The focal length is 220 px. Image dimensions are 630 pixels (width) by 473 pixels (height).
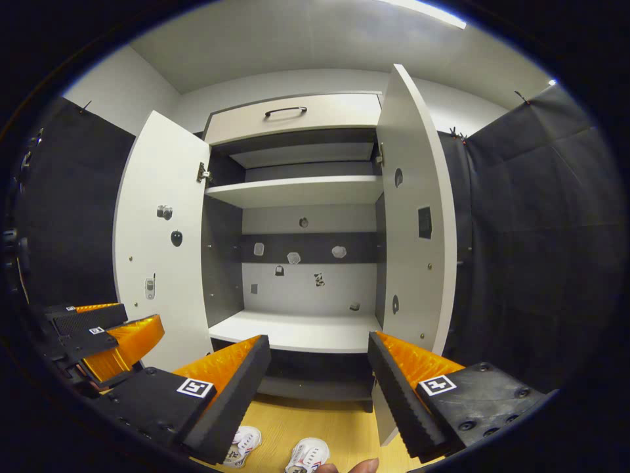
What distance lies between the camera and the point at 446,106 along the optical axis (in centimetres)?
104.7

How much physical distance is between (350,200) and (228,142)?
1.427 ft

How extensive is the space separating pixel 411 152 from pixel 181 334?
2.017 feet

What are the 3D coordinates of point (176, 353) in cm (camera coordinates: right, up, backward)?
(-32.1, -30.2, -33.2)

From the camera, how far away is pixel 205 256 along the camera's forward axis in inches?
20.88

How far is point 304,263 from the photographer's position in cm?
75.4

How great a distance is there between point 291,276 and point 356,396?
51.6cm

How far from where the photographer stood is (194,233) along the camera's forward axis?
0.472 metres

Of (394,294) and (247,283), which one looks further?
(247,283)

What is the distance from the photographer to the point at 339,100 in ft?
1.579

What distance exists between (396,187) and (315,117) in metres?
0.321

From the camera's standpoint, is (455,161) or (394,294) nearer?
(394,294)

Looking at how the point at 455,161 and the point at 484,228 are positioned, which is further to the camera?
the point at 455,161

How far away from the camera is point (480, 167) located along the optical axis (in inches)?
33.40

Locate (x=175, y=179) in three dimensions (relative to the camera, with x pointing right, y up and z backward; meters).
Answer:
(-0.316, 0.150, -0.386)

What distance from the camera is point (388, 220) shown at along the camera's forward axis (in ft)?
1.417

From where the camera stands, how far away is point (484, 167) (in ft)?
2.674

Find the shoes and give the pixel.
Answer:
(308, 454)
